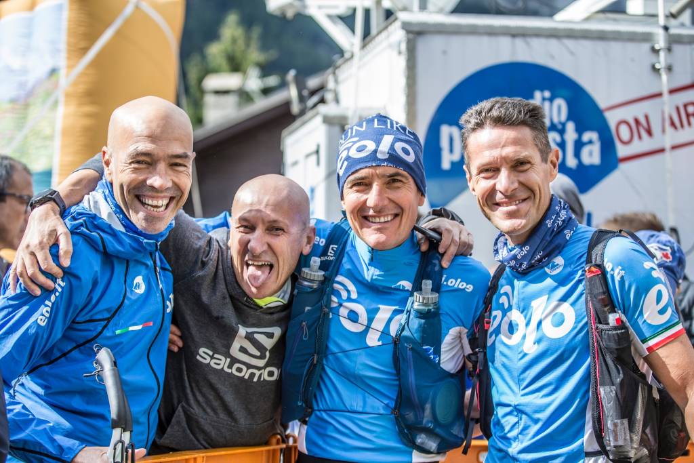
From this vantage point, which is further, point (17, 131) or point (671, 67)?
point (17, 131)

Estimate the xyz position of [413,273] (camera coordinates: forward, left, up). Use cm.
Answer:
(279, -27, -17)

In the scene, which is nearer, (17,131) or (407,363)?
(407,363)

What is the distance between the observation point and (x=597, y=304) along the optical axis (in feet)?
7.45

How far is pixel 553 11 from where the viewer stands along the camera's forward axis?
6426 millimetres

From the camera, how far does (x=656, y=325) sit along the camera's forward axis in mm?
2223

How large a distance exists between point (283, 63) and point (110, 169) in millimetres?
43614

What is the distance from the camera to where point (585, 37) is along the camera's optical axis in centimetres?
487

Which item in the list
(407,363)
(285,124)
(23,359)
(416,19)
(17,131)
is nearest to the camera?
(23,359)

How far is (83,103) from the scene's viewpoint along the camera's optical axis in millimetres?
6273

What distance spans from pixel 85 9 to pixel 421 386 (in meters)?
5.20

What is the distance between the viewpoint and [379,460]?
2.59m

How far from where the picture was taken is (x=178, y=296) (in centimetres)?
283

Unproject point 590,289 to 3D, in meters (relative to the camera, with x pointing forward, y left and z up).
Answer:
(2.30, -0.81, -0.19)

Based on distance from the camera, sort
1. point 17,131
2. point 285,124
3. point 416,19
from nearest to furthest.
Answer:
point 416,19, point 17,131, point 285,124

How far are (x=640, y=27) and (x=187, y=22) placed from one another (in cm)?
4574

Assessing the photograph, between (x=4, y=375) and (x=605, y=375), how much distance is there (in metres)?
1.91

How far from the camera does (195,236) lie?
2936 millimetres

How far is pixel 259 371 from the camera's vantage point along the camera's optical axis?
2801mm

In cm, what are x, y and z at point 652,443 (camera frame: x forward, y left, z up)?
(228, -100, -70)

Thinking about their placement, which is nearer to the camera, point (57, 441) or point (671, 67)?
point (57, 441)

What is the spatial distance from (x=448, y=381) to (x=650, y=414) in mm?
737

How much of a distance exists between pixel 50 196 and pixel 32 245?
312 millimetres
